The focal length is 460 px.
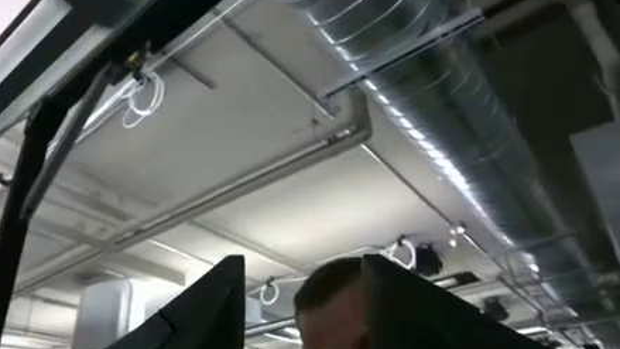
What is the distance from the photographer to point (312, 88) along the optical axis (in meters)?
2.714

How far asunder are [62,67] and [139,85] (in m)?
1.082

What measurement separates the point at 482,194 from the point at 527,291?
8.456ft

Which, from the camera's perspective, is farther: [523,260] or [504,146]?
[523,260]

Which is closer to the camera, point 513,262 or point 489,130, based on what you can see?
point 489,130

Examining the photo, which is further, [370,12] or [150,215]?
[150,215]

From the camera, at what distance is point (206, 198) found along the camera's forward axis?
3035mm

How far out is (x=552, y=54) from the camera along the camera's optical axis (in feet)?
9.204

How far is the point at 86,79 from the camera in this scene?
0.748 meters

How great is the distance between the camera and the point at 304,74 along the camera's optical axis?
8.577ft

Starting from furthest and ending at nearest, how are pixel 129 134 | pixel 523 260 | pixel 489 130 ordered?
pixel 523 260 → pixel 129 134 → pixel 489 130

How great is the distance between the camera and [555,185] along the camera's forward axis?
11.699 feet

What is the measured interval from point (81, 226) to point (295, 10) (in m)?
2.621

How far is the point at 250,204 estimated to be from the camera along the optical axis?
152.76 inches

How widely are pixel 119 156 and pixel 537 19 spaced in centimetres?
262.3

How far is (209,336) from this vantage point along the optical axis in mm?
65

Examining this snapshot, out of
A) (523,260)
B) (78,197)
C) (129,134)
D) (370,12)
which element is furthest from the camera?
(523,260)

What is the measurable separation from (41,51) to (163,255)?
335.1 cm

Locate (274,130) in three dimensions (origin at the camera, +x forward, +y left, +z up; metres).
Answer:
(2.982, 0.237, 0.283)

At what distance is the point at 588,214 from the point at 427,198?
1.240 m

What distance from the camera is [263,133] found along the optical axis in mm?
2985

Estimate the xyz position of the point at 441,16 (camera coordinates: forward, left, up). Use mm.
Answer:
(1874, -506, 617)

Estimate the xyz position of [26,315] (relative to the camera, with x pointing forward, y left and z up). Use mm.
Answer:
(4775, 3208, -1593)
